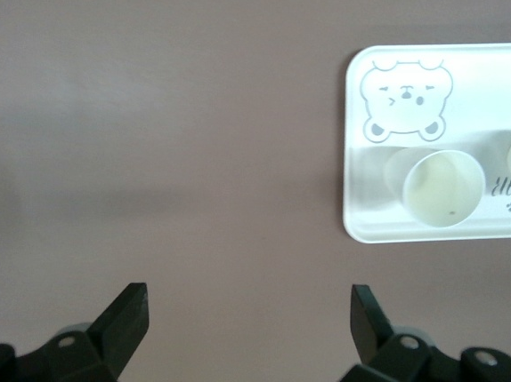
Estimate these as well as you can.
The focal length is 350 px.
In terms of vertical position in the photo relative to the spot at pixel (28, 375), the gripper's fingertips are further up.
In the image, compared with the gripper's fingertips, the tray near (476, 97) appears higher.
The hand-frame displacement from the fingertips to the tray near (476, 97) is 9.4 inches to the right, 5.0 inches up and 9.1 inches forward.
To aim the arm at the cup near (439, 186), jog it 7.9 inches to the right and 1.1 inches up.
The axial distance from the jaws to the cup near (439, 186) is 9.0 inches.
